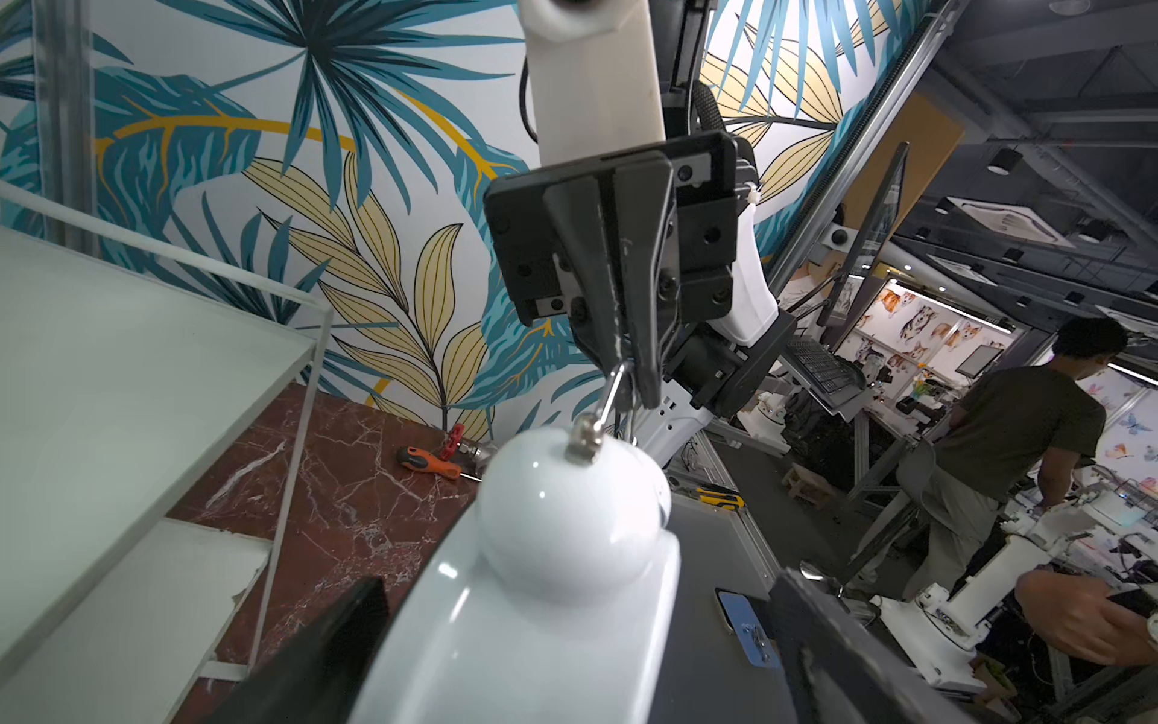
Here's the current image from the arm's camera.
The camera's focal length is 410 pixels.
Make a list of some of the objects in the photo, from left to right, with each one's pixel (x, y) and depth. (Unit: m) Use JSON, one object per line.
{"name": "white metal shelf", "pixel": [132, 651], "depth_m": 0.231}
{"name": "orange screwdriver", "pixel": [414, 458], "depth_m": 0.627}
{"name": "yellow black tool", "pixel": [719, 496], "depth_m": 0.974}
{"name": "blue smartphone", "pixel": [739, 613], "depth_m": 0.674}
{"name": "black keyboard", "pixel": [833, 376], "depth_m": 0.781}

